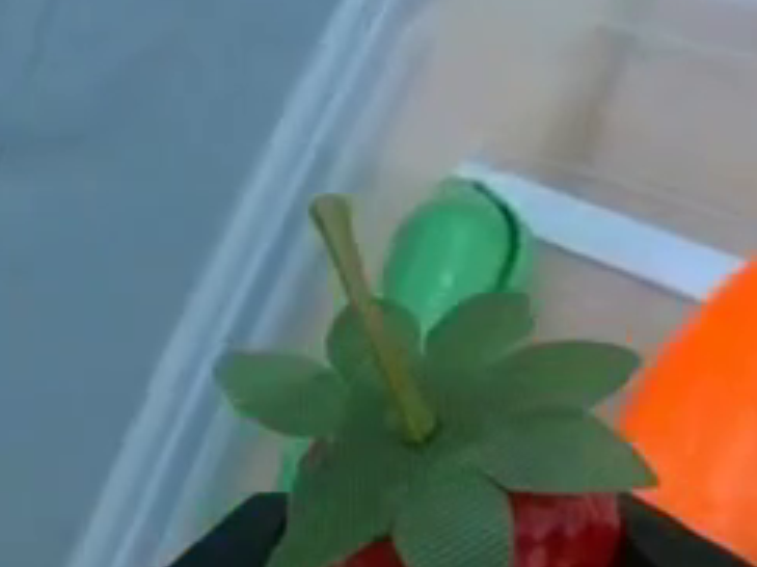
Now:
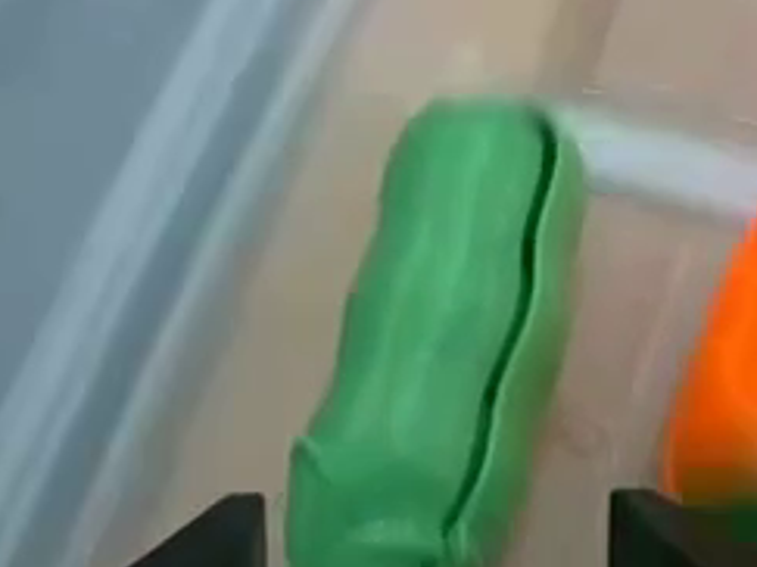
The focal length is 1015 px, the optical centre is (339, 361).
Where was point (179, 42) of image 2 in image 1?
[246, 139]
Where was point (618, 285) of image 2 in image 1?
hidden
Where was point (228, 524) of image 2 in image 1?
on the gripper
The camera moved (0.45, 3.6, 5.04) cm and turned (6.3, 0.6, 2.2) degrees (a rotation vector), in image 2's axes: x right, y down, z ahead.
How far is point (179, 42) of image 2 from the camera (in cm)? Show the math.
Match in image 1: (246, 139)
Lens distortion: small
Without the rotation = (246, 139) rotated by (-6.3, -0.6, -2.2) degrees = (231, 257)
Disparity in y = 257 − 42 = 215 px
Pixels from centre = 257 − 361 = -104 px
Depth = (focal length × move down − pixels from centre × move ahead) / disparity = (1015 × 3.6 − (-104) × 5.04) / 215 = (3654 − (-524.16)) / 215 = 4178.16 / 215 = 19.4 cm
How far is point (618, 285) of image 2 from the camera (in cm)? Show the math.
Match in image 1: hidden, so can't triangulate
Estimated depth ≈ 16.9 cm
